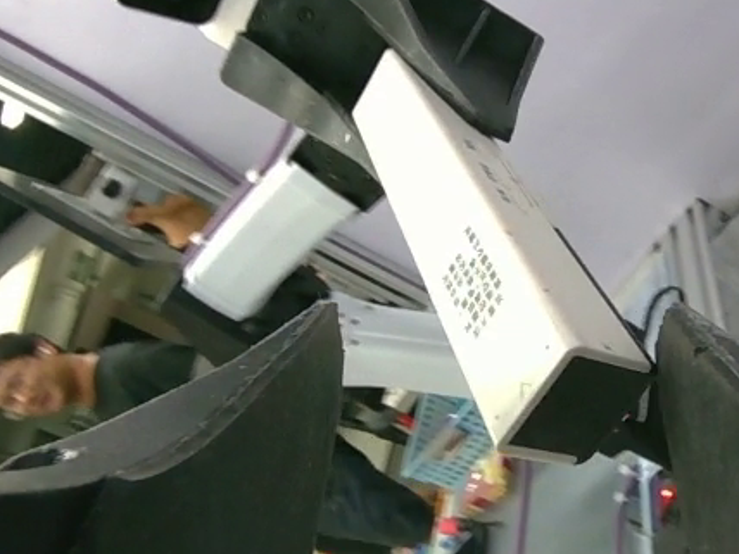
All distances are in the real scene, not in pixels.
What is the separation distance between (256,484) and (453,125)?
13.6 cm

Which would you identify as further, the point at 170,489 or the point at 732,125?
the point at 732,125

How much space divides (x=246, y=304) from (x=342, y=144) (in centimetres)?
31.8

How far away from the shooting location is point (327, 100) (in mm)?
272

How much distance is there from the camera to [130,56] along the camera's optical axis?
847mm

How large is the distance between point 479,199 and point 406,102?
59 mm

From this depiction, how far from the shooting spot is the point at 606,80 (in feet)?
2.377

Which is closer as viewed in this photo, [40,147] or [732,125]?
[732,125]

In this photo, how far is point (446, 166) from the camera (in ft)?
0.644

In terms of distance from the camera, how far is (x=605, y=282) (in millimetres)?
878

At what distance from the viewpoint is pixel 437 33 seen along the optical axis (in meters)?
0.252

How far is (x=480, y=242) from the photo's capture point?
0.172m

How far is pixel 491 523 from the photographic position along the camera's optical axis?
893 millimetres

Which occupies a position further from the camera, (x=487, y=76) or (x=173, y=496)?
(x=487, y=76)

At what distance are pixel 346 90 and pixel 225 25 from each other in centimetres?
5.8

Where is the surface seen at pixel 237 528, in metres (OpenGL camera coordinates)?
(-0.015, -0.030, -0.096)

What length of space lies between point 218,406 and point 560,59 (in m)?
0.702

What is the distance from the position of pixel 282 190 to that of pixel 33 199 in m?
0.452

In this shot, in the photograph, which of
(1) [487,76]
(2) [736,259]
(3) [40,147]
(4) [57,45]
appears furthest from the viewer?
(3) [40,147]

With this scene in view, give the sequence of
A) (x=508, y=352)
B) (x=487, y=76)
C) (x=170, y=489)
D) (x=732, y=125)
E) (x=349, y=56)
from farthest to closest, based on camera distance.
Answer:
(x=732, y=125), (x=349, y=56), (x=487, y=76), (x=508, y=352), (x=170, y=489)

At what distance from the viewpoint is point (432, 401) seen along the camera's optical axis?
100.5cm

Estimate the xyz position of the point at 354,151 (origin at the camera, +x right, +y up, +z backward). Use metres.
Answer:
(-0.004, 0.043, -0.258)

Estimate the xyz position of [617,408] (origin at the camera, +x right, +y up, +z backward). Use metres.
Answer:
(0.050, -0.027, -0.145)
